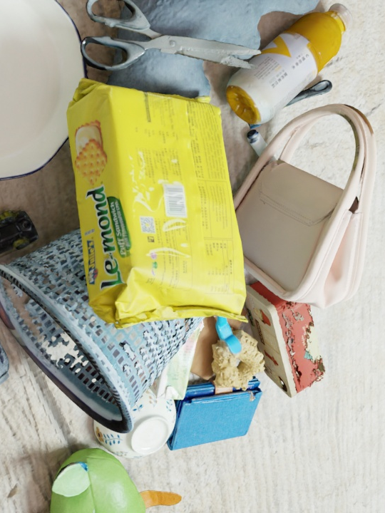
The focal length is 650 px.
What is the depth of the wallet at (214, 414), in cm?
94.9
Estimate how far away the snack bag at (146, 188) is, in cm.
62.6
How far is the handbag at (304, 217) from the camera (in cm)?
79.3
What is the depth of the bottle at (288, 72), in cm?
79.3
